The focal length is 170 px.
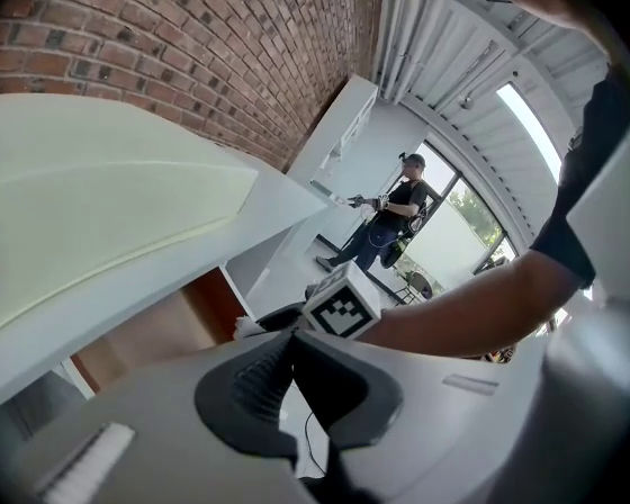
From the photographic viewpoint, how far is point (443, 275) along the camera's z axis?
323.1 centimetres

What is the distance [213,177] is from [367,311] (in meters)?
0.193

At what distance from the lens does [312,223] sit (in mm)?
1677

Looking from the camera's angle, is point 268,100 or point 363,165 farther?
point 363,165

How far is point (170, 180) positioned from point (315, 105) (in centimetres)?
166.2

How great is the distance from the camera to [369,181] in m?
2.608

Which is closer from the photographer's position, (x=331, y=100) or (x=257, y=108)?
(x=257, y=108)

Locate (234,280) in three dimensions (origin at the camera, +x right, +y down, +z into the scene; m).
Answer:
(-0.509, 0.186, 0.992)

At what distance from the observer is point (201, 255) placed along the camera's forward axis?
0.392 ft

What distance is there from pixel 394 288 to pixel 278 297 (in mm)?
2646

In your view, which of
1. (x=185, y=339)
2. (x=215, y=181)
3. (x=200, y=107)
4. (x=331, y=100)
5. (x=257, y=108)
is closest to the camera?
(x=215, y=181)

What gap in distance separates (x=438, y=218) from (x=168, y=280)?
12.348 ft

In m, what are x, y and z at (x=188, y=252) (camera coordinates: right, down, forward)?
(-0.098, 0.001, 0.111)

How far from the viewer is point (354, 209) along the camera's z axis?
9.152 ft

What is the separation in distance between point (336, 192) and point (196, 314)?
8.947 feet

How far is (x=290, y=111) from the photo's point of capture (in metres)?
0.989

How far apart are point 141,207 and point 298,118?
149.9 centimetres

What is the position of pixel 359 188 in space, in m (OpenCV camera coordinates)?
(0.739, -1.033, 2.659)

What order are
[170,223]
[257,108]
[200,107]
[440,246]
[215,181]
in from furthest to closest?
1. [440,246]
2. [257,108]
3. [200,107]
4. [215,181]
5. [170,223]

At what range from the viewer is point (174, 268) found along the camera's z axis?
0.307 ft

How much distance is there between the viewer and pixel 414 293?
9.555 feet

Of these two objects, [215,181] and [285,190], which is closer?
[215,181]

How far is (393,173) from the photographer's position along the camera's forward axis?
99.68 inches
